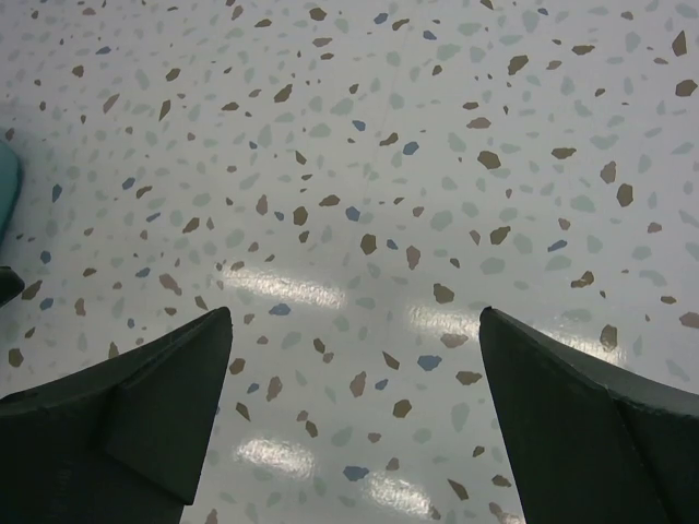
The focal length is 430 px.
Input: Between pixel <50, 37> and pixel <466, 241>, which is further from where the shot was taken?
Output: pixel <50, 37>
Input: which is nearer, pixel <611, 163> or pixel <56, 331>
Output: pixel <611, 163>
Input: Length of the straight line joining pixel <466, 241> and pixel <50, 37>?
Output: 22.4 inches
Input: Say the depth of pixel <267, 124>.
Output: 17.0 inches
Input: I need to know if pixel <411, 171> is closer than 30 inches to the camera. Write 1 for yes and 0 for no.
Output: 1
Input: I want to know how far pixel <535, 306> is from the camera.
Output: 13.3 inches
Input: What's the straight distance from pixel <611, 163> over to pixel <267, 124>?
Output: 12.5 inches
